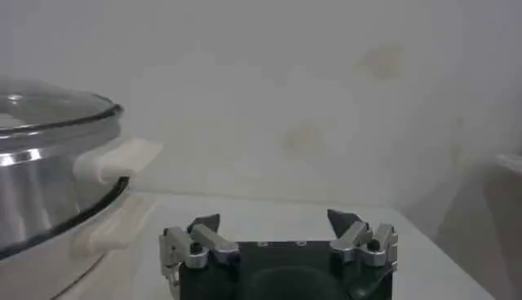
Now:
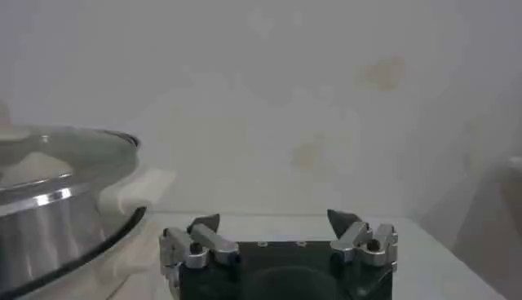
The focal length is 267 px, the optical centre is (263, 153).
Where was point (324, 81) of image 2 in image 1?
[321, 63]
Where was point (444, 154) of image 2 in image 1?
[434, 147]
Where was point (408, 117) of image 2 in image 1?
[402, 108]
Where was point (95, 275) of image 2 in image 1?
[68, 250]
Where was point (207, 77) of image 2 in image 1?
[200, 51]
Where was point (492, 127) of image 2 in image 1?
[482, 123]
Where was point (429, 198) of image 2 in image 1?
[416, 190]
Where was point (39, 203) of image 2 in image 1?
[3, 163]
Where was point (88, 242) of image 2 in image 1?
[60, 212]
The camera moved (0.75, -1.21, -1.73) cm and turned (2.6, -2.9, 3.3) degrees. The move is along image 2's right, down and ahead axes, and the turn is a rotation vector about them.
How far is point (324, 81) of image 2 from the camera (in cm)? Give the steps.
Same point in image 1: (321, 63)
Lens distortion: small
Corrected for the turn = (321, 63) rotated by (-2.6, 2.9, -3.3) degrees = (329, 72)
Parallax in y = 72 - 81 = -9 px, too small to triangulate
Depth ~ 53.3 cm
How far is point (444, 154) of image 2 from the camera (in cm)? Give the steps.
Same point in image 1: (434, 147)
Lens distortion: small
Corrected for the turn = (434, 147) rotated by (-2.6, 2.9, -3.3) degrees = (453, 149)
Parallax in x = 453 - 444 = 9 px, too small to triangulate
Depth ~ 57.6 cm
